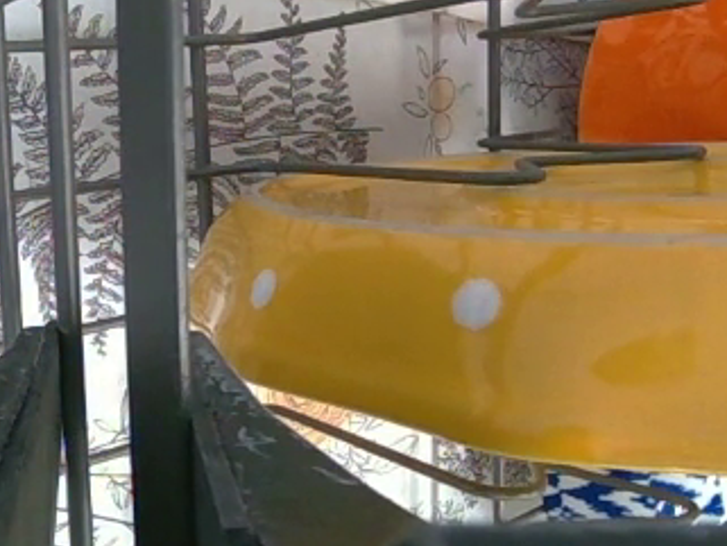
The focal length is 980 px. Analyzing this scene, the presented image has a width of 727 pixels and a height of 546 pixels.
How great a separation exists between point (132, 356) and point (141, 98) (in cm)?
2.9

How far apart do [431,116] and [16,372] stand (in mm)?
214

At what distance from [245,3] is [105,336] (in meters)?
0.09

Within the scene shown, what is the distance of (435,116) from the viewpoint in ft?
1.02

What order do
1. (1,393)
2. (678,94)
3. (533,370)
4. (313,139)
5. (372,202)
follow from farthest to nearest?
(678,94)
(313,139)
(372,202)
(533,370)
(1,393)

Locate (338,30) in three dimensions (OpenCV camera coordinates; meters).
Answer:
(-0.008, -0.068, 0.275)

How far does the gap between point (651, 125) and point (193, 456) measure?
233 millimetres

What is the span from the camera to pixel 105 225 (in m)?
0.23

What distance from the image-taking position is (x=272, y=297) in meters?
0.14

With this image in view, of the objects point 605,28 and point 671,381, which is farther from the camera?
point 605,28

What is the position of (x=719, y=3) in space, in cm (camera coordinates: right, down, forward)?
(9.7, -7.7, 30.1)

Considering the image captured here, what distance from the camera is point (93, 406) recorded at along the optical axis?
23.0 centimetres

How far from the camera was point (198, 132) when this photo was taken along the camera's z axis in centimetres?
24.2

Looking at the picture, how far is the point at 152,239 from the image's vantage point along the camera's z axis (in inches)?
3.99

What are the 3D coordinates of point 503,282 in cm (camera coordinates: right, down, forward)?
(1.7, 0.1, 13.0)

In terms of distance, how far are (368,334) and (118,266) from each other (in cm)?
11.2

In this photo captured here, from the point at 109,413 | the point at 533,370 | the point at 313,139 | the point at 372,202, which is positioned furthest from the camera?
the point at 313,139

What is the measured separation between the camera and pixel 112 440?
0.773 ft

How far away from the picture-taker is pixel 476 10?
1.038ft

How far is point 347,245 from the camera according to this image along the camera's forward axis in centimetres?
13.7

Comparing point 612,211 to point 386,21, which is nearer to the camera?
point 612,211

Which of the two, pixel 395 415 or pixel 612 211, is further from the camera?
pixel 612 211
